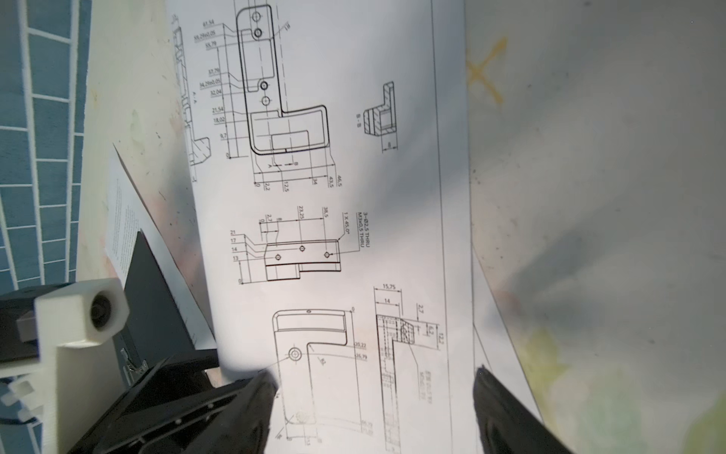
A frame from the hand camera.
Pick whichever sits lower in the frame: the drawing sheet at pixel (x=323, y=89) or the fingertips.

the fingertips

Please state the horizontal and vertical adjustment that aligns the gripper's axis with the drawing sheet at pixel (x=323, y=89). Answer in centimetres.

left 2.1, then up 9.2

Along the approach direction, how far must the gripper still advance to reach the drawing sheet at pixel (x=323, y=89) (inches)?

3.4

